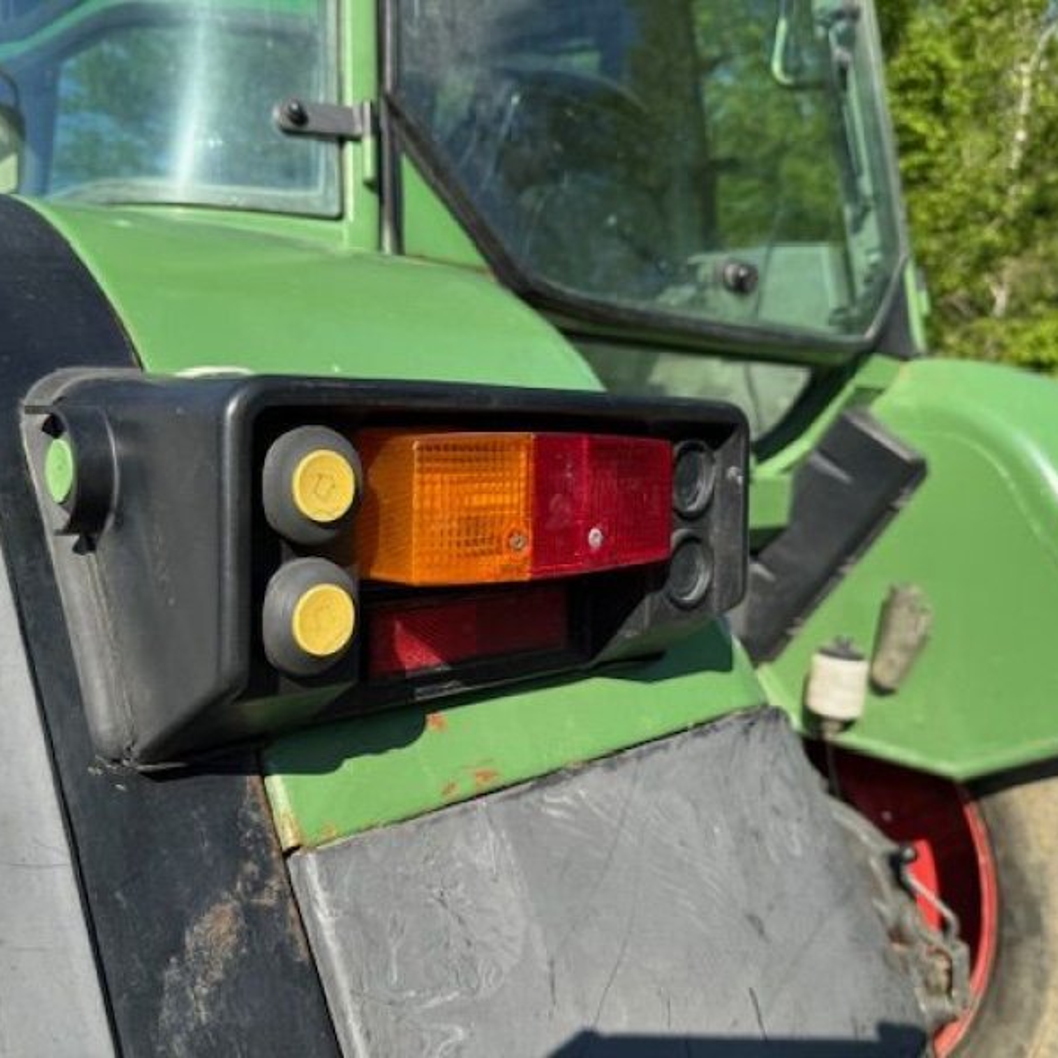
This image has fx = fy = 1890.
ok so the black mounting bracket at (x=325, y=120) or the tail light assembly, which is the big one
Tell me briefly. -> The bigger one is the tail light assembly.
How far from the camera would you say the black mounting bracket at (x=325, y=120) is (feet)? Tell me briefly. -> Roughly 5.8 feet.
